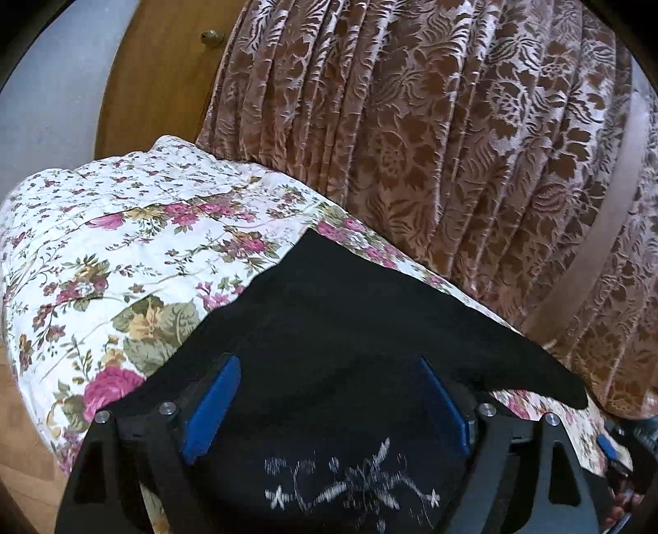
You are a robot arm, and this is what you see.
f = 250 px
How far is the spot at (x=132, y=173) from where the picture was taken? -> 367 mm
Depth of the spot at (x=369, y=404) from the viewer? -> 198 mm
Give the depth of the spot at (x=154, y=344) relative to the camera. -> 165 mm
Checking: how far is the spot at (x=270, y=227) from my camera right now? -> 401 mm
